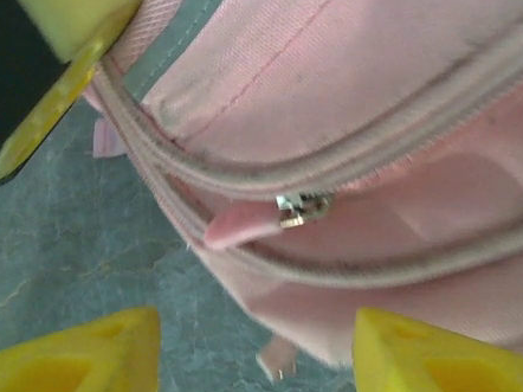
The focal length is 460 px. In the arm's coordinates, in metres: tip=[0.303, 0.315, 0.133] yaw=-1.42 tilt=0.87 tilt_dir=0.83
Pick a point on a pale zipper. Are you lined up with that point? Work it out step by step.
Pale zipper: pixel (441, 113)
Going straight down, the gripper lands at: (429, 286)
Gap right in the image: about 0.034 m
Gap up in the image: about 0.044 m
Image right, in the arm's axes = (cos(yaw), sin(yaw)) = (cos(-1.42), sin(-1.42)) = (0.150, -0.989)
Image up, in the arm's axes = (-sin(yaw), cos(yaw)) = (0.989, 0.150)
Move = gap right * image right + gap up * image up = 0.034 * (0.150, -0.989) + 0.044 * (0.989, 0.150) = (0.049, -0.027) m
Target = tip + move = (0.303, 0.315) + (0.049, -0.027) = (0.352, 0.288) m
Length of the move = sqrt(0.049^2 + (-0.027)^2) = 0.056 m
Lined up (within 0.02 m)? 0.056 >= 0.02, so no
